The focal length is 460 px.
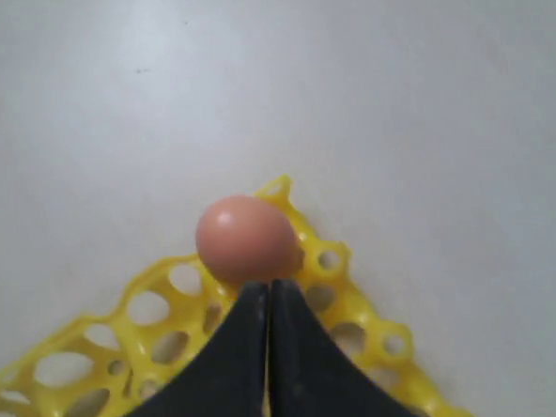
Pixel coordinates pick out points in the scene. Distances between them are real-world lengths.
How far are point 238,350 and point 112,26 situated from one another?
10.58 inches

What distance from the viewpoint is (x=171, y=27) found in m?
0.29

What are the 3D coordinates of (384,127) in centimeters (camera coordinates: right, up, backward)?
(6.2, 4.7, -26.7)

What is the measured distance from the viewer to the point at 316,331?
92 millimetres

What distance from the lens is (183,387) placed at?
0.07 metres

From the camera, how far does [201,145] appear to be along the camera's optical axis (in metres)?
0.27

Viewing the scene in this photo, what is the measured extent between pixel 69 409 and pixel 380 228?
0.18 meters

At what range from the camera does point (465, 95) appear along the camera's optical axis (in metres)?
0.27

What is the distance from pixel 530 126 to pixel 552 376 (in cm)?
13.3

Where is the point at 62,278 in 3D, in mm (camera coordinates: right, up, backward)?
(-123, -40, -266)

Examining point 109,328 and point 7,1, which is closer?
point 109,328

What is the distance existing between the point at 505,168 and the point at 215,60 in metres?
0.18

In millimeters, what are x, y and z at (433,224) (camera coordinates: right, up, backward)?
(86, -9, -257)

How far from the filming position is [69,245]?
0.27 meters

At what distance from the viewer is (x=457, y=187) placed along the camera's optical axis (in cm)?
25.9

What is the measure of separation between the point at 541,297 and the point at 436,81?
0.13m

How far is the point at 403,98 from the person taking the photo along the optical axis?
0.884 feet

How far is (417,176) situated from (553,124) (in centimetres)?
8.1

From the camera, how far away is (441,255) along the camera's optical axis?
0.834ft
